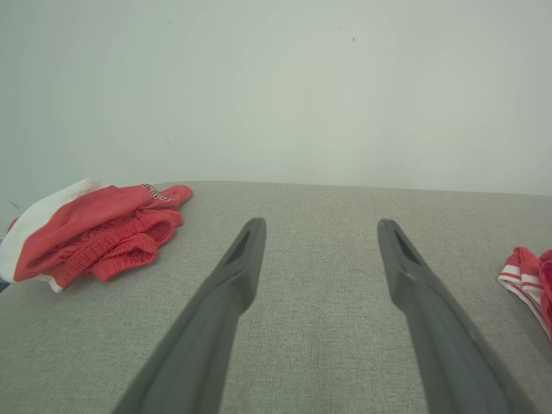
distance from camera to the crumpled garment located at (92, 230)? A rough figure will do. Answer: roughly 29 cm
distance from camera to the spot at pixel (156, 144)? A rough figure will do. Answer: roughly 69 cm
distance from camera to the spot at pixel (362, 396)? A rough figure will do. Answer: roughly 18 cm
distance from camera to the spot at pixel (46, 305)? A rough figure will do. Answer: roughly 27 cm
distance from camera to the spot at pixel (12, 54)? A rough figure will do. Answer: roughly 64 cm
distance from camera to the spot at pixel (430, 61)? A rough figure will do. Answer: roughly 54 cm
whats closer to the camera the spot at pixel (3, 167) or the spot at pixel (90, 225) Answer: the spot at pixel (90, 225)
